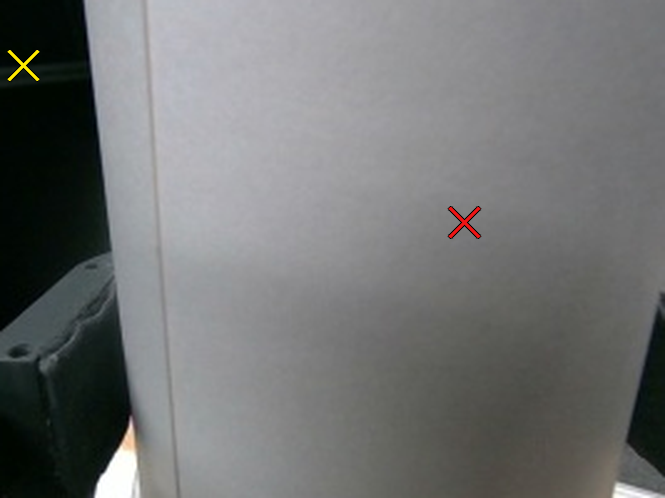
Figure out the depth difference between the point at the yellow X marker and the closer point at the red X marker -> 108.0 cm.
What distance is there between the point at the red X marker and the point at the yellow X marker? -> 132.9 cm.
